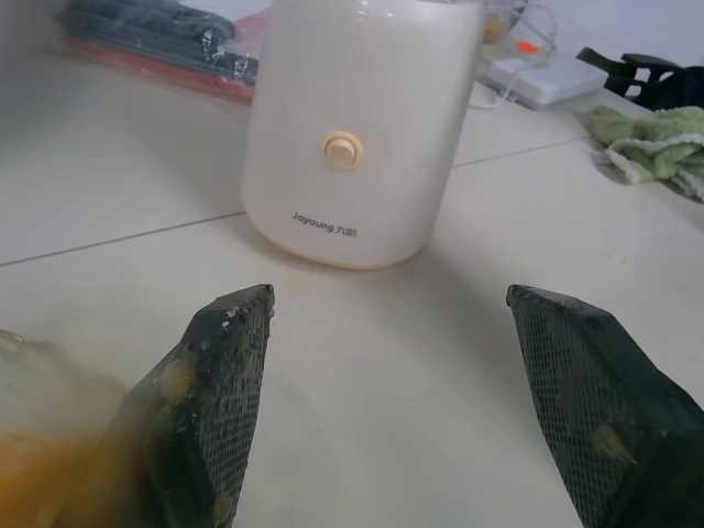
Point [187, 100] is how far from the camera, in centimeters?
40 cm

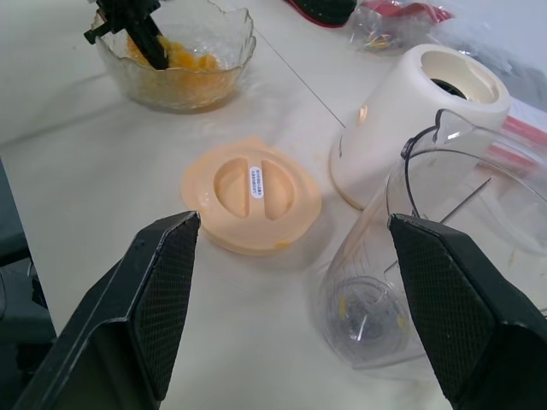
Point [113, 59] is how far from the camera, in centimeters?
33 cm

